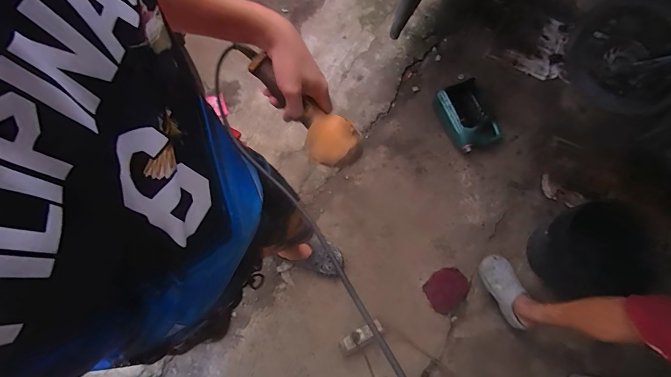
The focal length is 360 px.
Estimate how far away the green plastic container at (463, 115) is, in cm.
147.1
